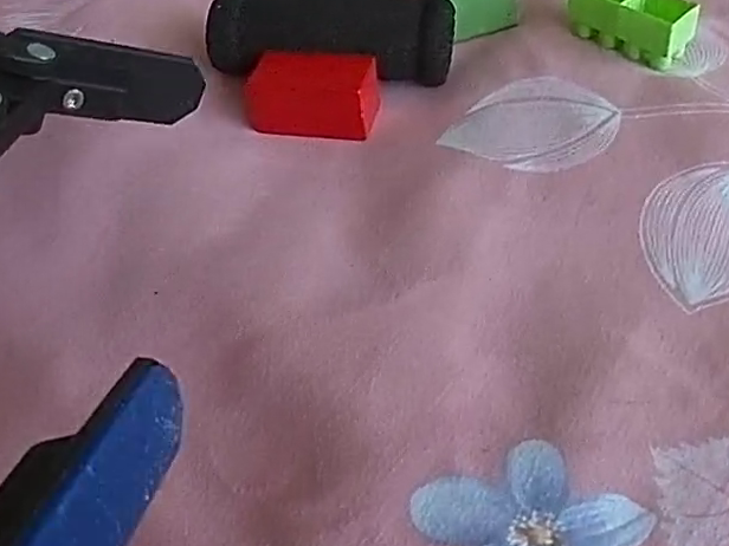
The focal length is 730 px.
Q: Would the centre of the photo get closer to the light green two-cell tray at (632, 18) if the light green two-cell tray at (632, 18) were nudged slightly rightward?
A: no
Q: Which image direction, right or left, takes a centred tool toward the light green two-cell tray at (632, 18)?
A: right
